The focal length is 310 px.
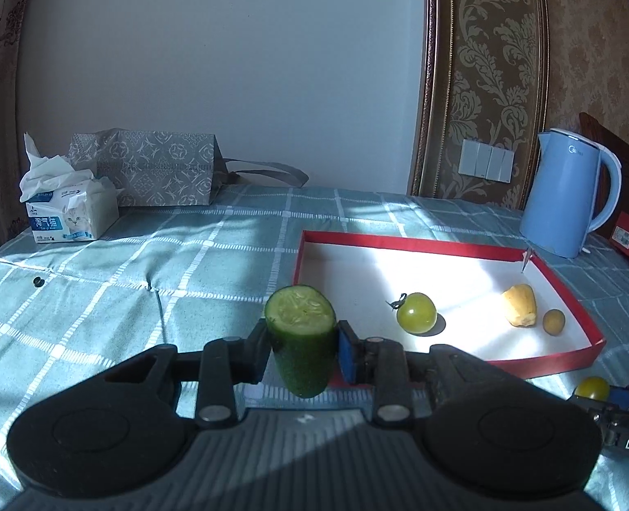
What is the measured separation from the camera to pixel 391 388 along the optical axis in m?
0.07

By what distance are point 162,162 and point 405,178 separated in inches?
21.33

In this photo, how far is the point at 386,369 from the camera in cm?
8.2

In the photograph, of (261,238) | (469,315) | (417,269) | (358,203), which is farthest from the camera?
(358,203)

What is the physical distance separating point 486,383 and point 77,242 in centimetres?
48.0

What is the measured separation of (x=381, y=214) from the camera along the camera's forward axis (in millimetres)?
519

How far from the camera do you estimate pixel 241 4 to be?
1.787 feet

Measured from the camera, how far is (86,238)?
0.34m

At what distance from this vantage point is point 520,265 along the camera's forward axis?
1.165 feet

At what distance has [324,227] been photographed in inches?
17.40

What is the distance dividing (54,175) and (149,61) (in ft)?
1.60

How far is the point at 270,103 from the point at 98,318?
0.61m

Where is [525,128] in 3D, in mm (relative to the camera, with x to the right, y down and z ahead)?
(583, -346, 636)

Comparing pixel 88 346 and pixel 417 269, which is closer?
pixel 88 346

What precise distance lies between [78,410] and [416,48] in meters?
0.79

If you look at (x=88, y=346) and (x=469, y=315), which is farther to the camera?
(x=469, y=315)

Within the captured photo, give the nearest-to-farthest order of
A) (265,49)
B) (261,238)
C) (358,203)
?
(261,238) < (358,203) < (265,49)

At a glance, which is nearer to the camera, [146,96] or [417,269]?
[417,269]

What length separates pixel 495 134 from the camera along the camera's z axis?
64.6cm

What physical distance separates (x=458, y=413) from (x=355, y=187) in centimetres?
71.9

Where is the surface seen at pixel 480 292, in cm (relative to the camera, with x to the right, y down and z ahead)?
(19.1, 4.3, 31.1)

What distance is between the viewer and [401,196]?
2.070 ft

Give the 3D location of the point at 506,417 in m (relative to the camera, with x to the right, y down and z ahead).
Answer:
(0.044, 0.037, 0.052)
